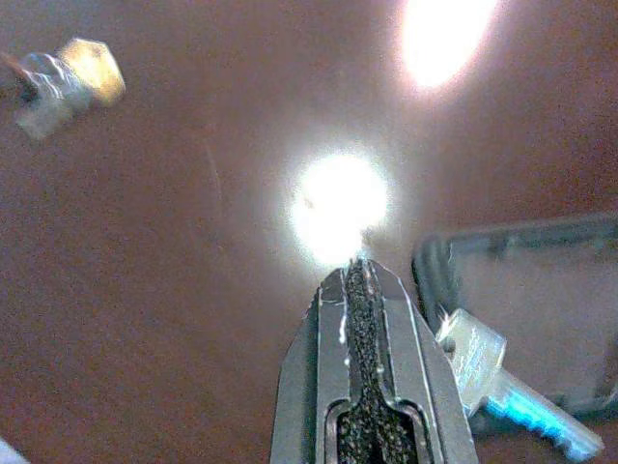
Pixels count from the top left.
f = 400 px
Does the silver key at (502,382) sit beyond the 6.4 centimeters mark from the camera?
yes
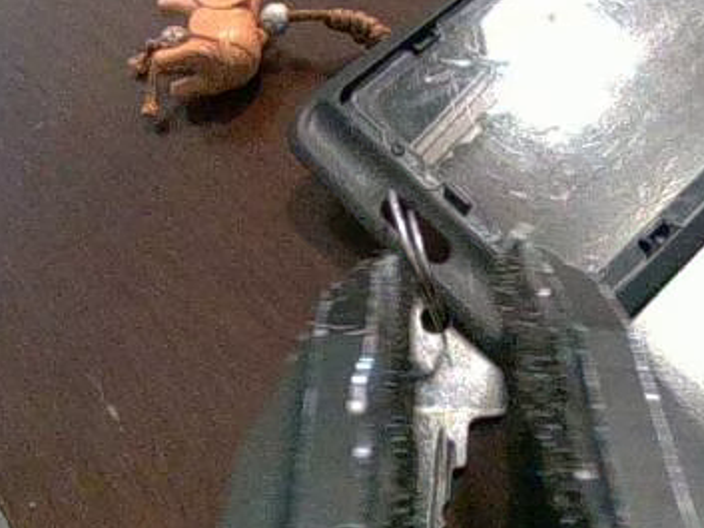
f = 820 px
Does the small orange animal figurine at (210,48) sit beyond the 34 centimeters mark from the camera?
no
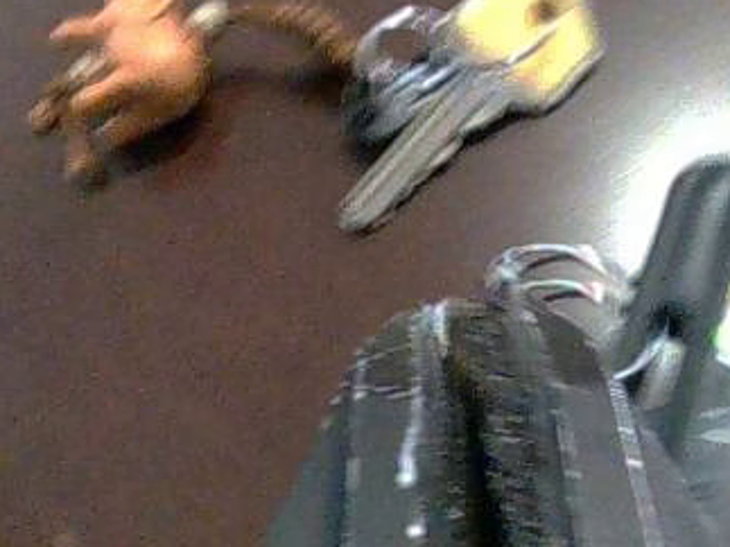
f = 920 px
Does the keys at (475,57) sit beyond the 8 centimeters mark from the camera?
yes
